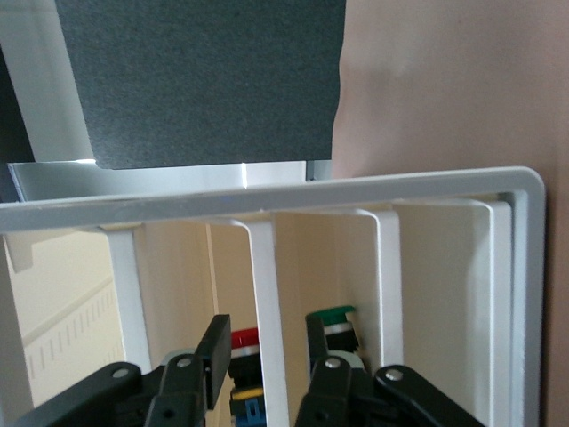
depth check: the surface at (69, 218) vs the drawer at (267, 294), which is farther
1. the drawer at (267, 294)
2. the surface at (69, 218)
1
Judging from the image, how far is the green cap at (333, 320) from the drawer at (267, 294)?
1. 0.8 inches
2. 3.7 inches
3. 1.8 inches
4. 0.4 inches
2
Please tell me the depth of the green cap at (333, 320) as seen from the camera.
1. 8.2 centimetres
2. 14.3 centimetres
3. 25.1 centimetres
3
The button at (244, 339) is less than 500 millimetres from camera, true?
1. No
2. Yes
2
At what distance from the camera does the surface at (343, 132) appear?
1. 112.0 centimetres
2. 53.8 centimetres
2
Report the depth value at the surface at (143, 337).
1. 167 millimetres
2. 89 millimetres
1
